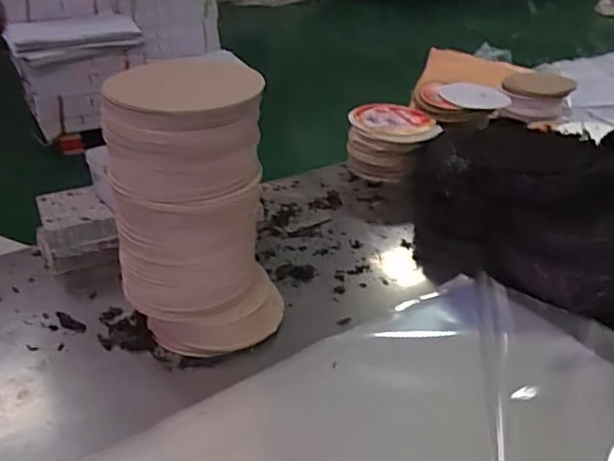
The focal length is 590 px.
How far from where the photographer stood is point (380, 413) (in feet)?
2.04

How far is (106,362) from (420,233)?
52.9cm

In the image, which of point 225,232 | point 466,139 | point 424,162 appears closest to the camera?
point 225,232

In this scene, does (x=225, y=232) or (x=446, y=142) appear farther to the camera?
(x=446, y=142)

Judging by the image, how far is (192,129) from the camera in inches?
21.53

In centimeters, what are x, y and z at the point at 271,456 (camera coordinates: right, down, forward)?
(-3.5, 22.6, 59.2)

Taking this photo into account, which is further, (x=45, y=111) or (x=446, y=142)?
(x=45, y=111)

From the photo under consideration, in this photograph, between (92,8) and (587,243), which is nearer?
(587,243)

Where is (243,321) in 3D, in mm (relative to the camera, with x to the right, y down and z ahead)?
(-75, 108, 702)

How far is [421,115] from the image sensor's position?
111.8 cm

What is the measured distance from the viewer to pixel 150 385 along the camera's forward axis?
68.9 cm

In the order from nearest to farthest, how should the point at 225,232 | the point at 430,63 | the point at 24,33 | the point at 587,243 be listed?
the point at 225,232
the point at 587,243
the point at 430,63
the point at 24,33

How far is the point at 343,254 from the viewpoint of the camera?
90.3cm

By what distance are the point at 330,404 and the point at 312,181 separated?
535 mm

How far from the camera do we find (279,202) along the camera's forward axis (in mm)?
1018

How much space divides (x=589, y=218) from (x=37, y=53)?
2246 millimetres

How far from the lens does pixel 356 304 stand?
2.621 feet

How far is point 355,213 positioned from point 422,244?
0.12 metres

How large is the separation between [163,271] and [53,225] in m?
0.27

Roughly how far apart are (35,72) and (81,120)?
288mm

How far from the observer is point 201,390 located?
0.67 meters

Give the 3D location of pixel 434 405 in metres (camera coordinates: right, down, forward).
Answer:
(0.133, 0.183, 0.621)

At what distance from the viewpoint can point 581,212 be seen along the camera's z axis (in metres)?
0.78
